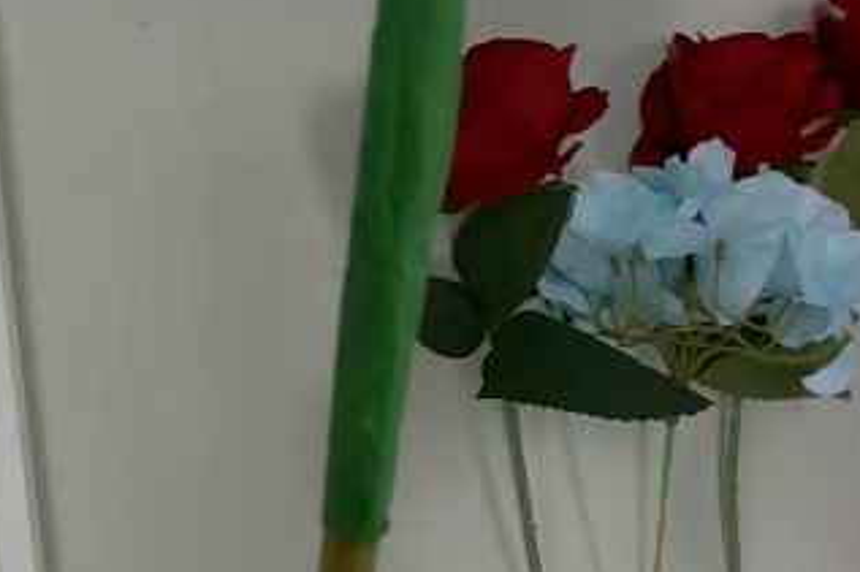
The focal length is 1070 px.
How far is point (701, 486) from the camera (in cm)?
54.8
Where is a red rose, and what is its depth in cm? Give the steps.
Position in the image: (516, 112)
Edges: (520, 190), (541, 45)
Size in pixels = sqrt((541 - 520)^2 + (190 - 45)^2) = 147 px
Actual size: about 5.6 cm
Depth = focal length * actual size / size in pixels = 1070 * 5.6 / 147 = 40.8 cm
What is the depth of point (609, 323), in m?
0.465
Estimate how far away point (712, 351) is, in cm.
45.5
